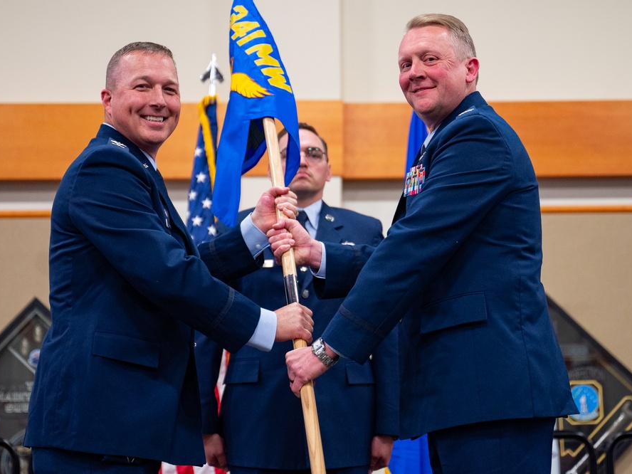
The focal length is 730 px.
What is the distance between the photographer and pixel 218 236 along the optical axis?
2.89 metres

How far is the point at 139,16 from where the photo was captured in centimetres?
486

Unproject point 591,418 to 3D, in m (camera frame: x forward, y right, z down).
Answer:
(4.50, 1.69, 1.12)

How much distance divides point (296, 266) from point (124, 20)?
2863mm

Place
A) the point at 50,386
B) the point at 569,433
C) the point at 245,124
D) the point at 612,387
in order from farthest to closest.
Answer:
the point at 612,387 > the point at 569,433 > the point at 245,124 > the point at 50,386

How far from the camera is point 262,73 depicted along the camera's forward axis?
9.42 feet

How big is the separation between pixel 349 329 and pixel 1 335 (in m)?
3.20

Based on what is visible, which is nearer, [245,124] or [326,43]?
[245,124]

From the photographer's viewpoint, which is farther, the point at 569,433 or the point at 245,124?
the point at 569,433

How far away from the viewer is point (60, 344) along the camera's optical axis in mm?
1909

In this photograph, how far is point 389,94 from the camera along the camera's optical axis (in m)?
4.86

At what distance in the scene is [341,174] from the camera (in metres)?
4.59

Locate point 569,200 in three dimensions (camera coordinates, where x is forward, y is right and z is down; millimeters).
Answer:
(4772, 1652, -239)

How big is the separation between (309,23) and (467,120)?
2839 mm

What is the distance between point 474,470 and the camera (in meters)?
1.84

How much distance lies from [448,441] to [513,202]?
2.20 ft

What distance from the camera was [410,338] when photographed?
6.77 ft

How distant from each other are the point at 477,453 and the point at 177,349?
868mm

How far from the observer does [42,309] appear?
14.8 feet

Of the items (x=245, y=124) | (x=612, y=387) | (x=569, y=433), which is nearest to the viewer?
(x=245, y=124)

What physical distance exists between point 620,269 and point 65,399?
150 inches

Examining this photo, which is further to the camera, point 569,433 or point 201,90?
point 201,90

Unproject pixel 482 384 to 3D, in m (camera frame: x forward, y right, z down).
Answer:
(1.85, 0.42, 0.38)
